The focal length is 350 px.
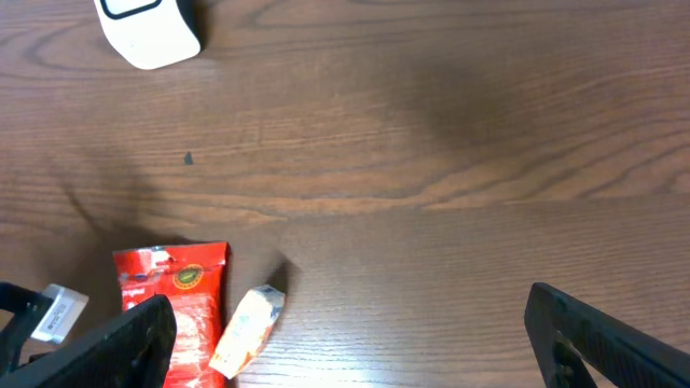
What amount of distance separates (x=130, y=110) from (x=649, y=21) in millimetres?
578

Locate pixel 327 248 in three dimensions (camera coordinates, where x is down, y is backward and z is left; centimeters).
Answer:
(5.7, -35.5, 1.5)

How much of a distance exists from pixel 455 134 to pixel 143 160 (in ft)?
1.159

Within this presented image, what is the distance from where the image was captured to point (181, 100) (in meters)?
0.416

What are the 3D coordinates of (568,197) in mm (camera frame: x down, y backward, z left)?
(5, -330, -216)

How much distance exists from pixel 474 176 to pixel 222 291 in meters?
0.280

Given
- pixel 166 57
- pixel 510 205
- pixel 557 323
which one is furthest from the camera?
pixel 166 57

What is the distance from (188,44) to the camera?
1.325 ft

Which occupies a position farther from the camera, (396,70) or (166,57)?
(166,57)

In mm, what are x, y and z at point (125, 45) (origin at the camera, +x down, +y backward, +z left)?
(-163, -384, 239)

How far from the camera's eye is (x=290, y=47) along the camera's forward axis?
0.407m

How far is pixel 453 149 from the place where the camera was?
0.356m

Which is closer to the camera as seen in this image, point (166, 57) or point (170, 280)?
point (170, 280)

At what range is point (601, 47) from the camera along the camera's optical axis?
35.3 centimetres

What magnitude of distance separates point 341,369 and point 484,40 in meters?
0.368

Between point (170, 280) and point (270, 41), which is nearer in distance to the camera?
point (170, 280)

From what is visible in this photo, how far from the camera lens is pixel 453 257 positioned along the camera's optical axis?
33.5cm

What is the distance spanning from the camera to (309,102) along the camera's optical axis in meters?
0.390

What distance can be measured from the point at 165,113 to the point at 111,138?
0.074m

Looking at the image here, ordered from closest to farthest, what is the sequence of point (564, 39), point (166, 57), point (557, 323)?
1. point (557, 323)
2. point (564, 39)
3. point (166, 57)

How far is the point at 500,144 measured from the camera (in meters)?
0.349

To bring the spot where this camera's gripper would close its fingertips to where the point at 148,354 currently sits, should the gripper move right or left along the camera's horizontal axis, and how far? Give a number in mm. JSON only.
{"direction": "left", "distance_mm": 47}

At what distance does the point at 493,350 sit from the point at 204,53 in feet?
1.477

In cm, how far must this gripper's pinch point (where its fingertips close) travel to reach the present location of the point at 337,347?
26.6

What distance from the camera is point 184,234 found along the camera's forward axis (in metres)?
0.382

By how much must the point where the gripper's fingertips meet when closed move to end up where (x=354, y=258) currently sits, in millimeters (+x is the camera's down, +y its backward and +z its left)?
(31, -255, -12)

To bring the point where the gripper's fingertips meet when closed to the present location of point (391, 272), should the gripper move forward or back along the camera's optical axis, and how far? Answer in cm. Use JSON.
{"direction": "forward", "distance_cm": 24.7}
